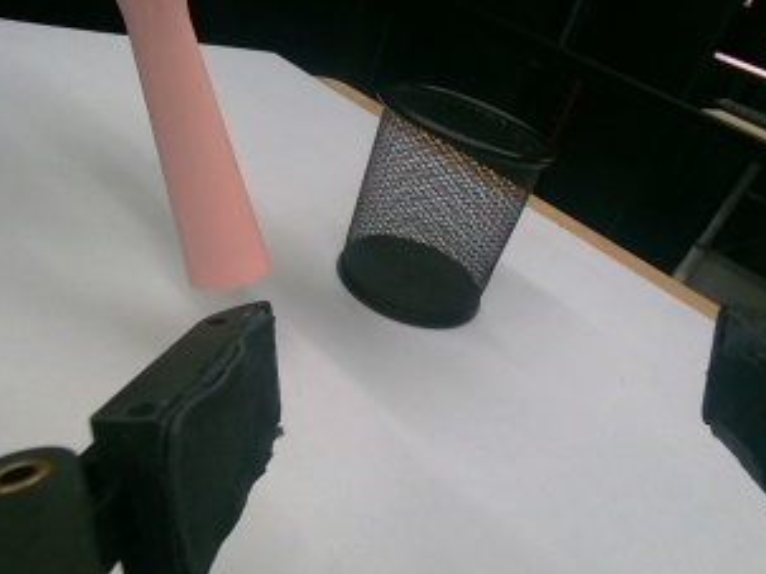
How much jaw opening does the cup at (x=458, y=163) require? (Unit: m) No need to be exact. 0.08
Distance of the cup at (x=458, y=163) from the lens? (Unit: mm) 236
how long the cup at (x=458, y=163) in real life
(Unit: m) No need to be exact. 0.12
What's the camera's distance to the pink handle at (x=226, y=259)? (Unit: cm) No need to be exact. 21
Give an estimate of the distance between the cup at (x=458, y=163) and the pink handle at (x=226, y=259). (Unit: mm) 103
